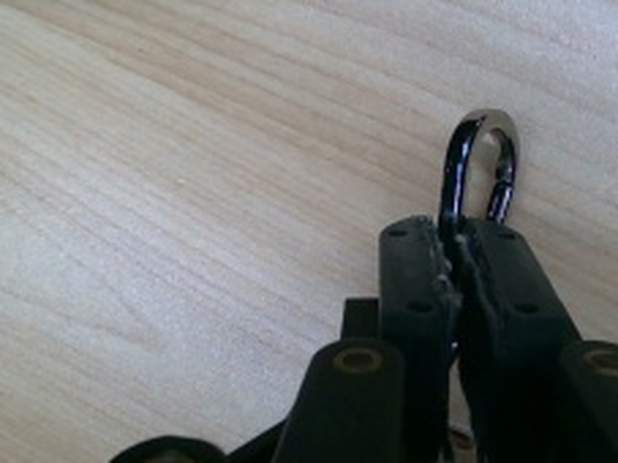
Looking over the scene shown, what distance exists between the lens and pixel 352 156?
12.2cm

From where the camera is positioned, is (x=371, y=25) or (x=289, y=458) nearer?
(x=289, y=458)

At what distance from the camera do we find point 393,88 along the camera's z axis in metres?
0.120

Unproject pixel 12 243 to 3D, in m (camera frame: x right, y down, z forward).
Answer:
(-0.063, 0.003, 0.139)

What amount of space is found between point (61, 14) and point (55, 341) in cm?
7.0

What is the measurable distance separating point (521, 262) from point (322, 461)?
0.043 metres

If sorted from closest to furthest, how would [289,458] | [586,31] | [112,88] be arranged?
[289,458]
[586,31]
[112,88]

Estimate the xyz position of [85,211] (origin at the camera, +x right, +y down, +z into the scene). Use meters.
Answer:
(-0.047, -0.004, 0.135)

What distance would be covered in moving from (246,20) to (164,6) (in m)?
0.018

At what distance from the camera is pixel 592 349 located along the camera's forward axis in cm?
7.0

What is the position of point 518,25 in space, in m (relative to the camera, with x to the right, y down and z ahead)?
(0.042, -0.041, 0.114)

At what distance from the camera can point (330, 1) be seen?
0.123 metres

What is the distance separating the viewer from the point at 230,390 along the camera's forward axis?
0.422 feet

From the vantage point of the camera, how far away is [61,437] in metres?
0.137

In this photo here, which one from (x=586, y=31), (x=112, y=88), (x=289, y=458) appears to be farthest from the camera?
(x=112, y=88)

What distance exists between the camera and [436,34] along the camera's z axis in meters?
0.118

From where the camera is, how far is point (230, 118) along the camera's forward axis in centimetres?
12.8

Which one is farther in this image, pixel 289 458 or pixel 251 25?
pixel 251 25

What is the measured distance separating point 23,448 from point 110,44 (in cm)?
9.0

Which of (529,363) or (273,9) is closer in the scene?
(529,363)

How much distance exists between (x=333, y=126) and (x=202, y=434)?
2.79 inches

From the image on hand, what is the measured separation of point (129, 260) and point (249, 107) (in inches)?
1.63

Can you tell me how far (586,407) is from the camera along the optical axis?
0.061 m
